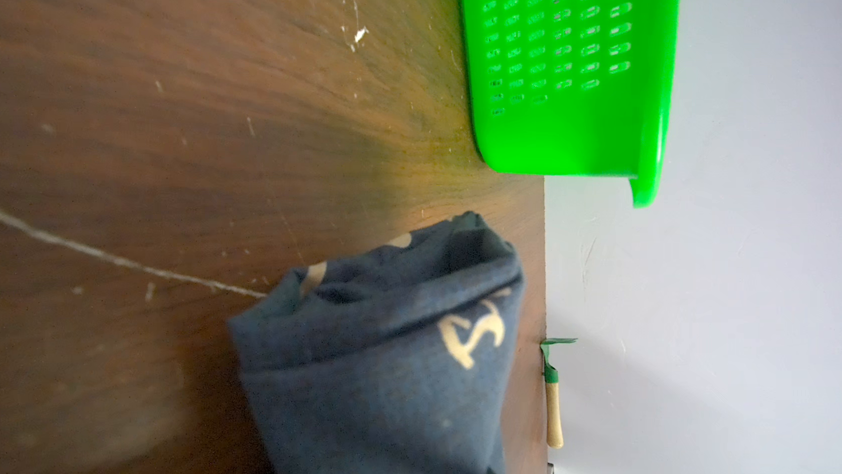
### Relative to my fingertips, how far to the side is the green basket at (571, 20)? Tell me briefly.
Maybe 10.2 cm to the right.

### Does the hand have to go higher or lower in its camera image to point at the green basket at (571, 20)? Tell me briefly.
I'd say up.

### How far forward is the green basket at (571, 20), measured from the fingertips along where the gripper points? Tell me briefly.
The green basket at (571, 20) is 14.8 cm ahead.

